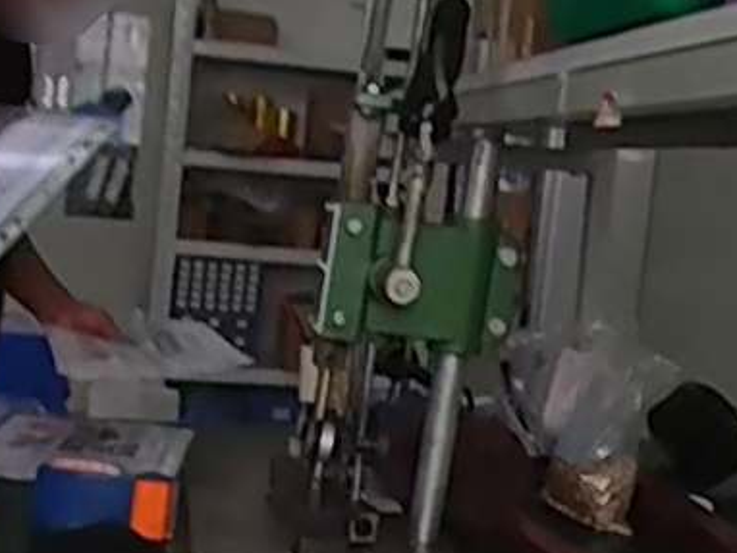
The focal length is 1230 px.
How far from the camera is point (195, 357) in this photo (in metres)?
1.995

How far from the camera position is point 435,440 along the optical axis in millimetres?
1287

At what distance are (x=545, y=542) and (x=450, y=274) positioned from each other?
1.728 feet

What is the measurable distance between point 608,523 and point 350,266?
0.492 meters

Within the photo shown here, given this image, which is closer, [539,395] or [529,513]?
[529,513]

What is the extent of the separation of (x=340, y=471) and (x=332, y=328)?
164mm

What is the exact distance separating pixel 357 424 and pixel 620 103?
52.8cm

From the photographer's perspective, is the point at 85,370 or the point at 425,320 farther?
the point at 85,370

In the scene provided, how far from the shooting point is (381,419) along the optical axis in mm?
1275

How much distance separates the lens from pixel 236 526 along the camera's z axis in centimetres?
133.7

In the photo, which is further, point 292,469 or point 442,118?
point 292,469

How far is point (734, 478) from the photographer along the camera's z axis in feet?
5.387

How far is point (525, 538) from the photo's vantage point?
162.5cm

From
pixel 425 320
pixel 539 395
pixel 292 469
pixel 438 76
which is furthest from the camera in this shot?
pixel 539 395

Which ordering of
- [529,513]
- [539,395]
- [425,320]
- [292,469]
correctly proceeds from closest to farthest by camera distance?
[425,320] → [292,469] → [529,513] → [539,395]

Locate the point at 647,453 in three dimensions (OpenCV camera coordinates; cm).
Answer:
(38.6, 24.6, 169.1)

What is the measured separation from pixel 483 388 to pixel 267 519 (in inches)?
21.80

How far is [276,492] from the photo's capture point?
1387 millimetres

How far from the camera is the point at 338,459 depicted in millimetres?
1291

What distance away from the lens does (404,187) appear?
3.878ft

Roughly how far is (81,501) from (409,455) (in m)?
0.353

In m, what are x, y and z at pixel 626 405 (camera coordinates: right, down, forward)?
(0.315, 0.158, 1.493)

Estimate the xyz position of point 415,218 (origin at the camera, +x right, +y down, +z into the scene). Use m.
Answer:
(0.046, -0.056, 1.188)
